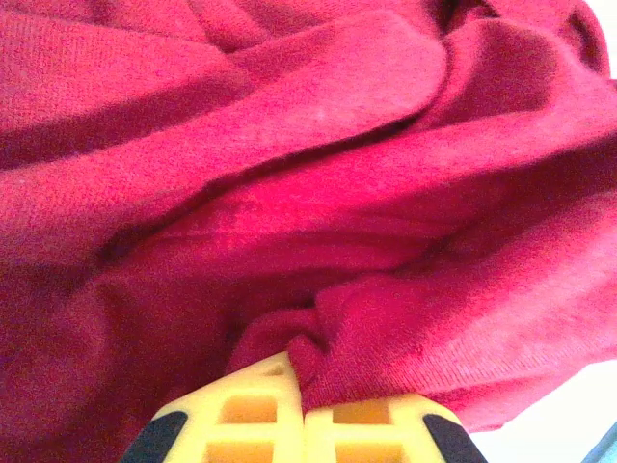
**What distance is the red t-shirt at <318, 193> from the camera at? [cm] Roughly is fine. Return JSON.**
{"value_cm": 9}

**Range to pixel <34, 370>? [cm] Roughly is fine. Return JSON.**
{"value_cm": 10}

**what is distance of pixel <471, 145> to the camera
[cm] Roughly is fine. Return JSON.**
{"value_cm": 9}

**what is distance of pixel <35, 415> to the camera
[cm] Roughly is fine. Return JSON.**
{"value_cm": 10}

